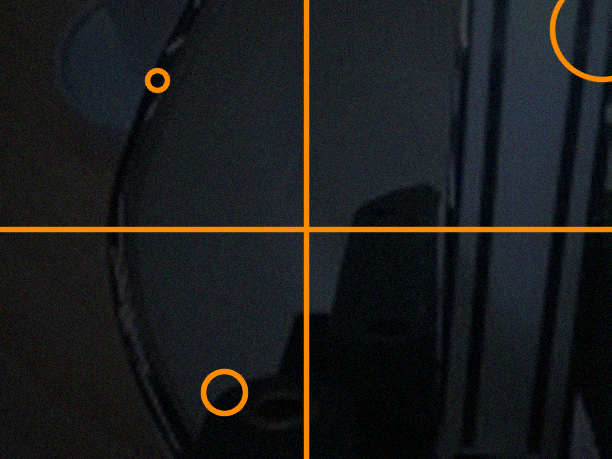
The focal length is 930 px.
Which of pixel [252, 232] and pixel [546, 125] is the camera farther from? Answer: pixel [252, 232]
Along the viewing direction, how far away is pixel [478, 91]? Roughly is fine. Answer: ~87 mm
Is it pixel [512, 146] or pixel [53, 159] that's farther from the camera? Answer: pixel [53, 159]
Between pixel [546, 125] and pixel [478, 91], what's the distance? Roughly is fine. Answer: ~7 mm
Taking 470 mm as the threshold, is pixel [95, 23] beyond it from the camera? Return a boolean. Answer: false
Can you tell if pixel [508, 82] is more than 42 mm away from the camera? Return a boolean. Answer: true
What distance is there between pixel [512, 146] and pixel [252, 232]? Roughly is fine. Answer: ~87 mm
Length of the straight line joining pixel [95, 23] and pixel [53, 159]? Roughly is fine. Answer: ~39 mm
